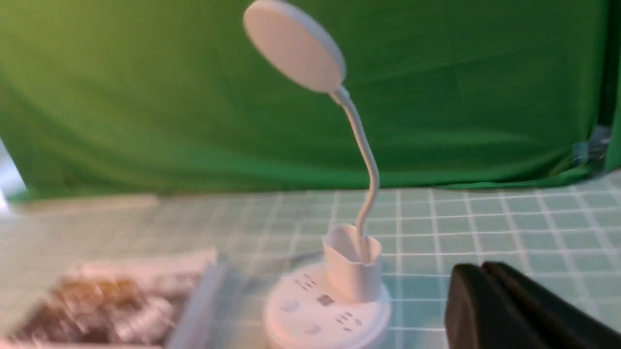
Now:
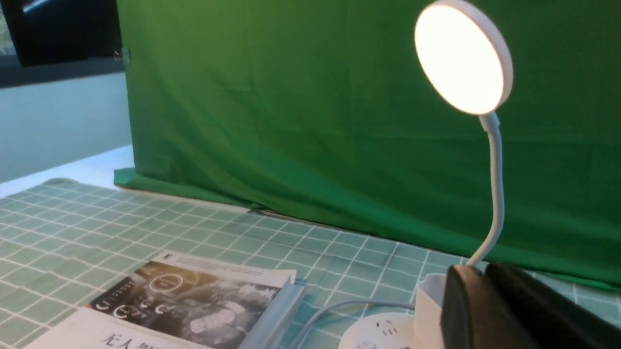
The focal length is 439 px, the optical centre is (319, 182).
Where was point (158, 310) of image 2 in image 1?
[79, 323]
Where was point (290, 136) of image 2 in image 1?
[177, 114]
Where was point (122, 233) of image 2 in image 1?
[28, 256]
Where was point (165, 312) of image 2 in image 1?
[87, 323]
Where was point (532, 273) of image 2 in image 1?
[428, 189]
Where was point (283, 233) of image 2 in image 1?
[195, 212]
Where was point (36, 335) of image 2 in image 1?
out of view
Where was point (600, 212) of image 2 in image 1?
[472, 122]
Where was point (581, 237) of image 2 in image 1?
[461, 148]
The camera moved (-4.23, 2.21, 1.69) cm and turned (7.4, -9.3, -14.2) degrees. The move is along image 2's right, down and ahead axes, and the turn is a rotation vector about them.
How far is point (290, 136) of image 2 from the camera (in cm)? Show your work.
Same point in image 1: (177, 114)
Lens distortion: small
With the camera's turn undone = (177, 114) rotated by (-7.4, 9.3, 14.2) degrees = (266, 150)
Shift in x = 266 − 290 = -24 px
Pixels from centre = 266 − 319 = -53 px
Depth = (focal length × move right − pixels from centre × move ahead) / shift = (439 × (-4.23) − (-53) × 1.69) / (-24) = (-1856.97 − (-89.57)) / (-24) = -1767.4 / (-24) = 73.6 cm
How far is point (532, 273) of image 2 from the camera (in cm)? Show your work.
Same point in image 1: (428, 189)
Lens distortion: small
With the camera's turn undone = (428, 189) rotated by (-7.4, 9.3, 14.2) degrees = (496, 286)
Shift in x = 496 − 532 = -36 px
Pixels from centre = 496 − 319 = 177 px
Depth = (focal length × move right − pixels from centre × move ahead) / shift = (439 × (-4.23) − 177 × 1.69) / (-36) = (-1856.97 − 299.13) / (-36) = -2156.1 / (-36) = 59.9 cm
